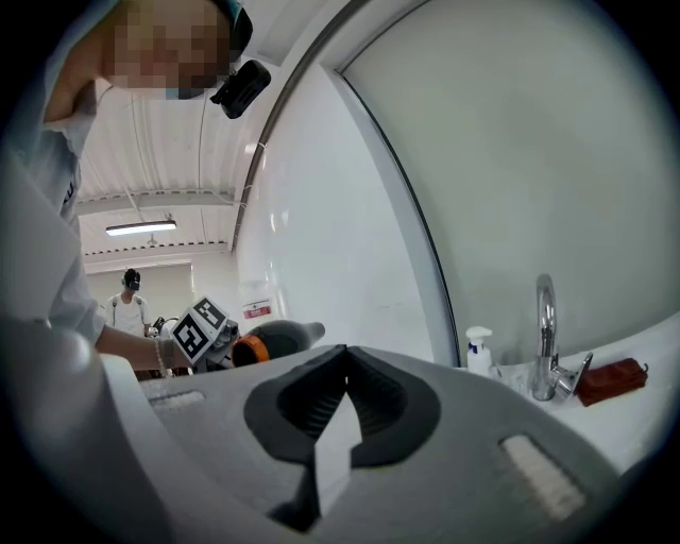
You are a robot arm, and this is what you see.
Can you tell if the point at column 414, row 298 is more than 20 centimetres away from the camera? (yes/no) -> yes
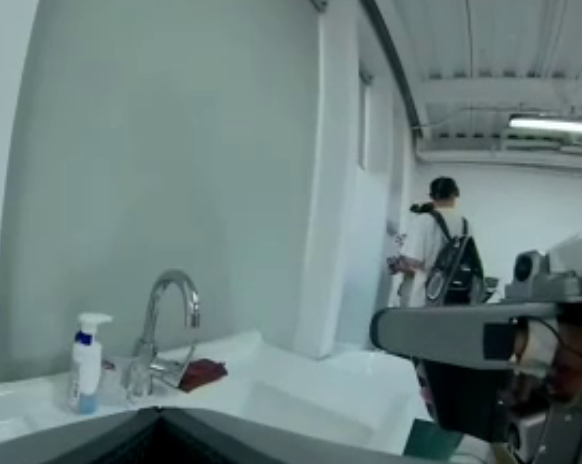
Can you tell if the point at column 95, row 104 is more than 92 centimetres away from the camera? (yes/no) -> no
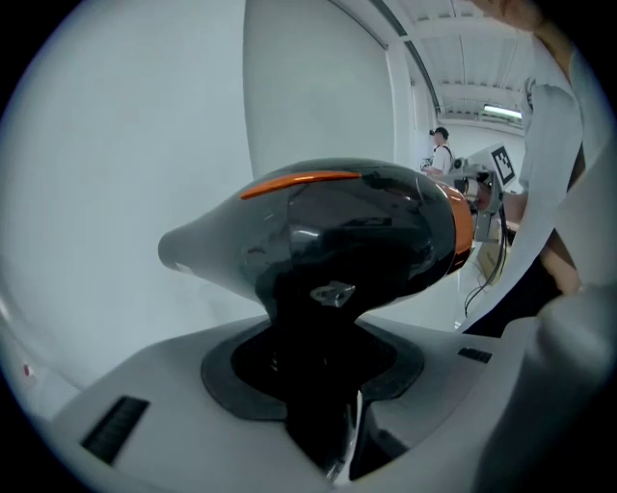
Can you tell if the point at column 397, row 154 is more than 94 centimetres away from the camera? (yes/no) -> yes
